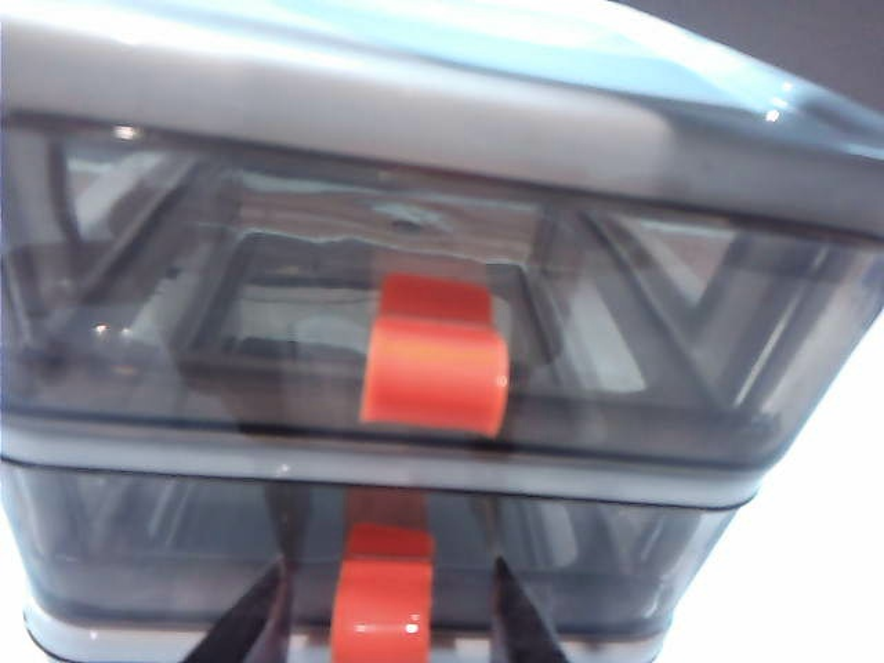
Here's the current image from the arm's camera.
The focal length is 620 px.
Operator: How far must the end effector move forward until its tips are level with the drawer at pixel (387, 533)? Reply in plain English.
Robot: 0.3 inches in the pointing direction.
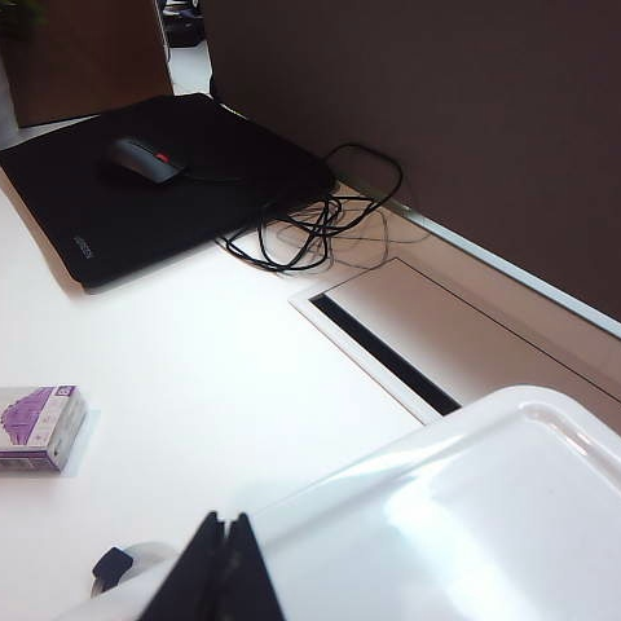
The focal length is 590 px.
Operator: How far must the end effector move forward until its tips are level with the small black clip at pixel (113, 564)? Reply in plain English.
Robot: 4.9 inches in the pointing direction.
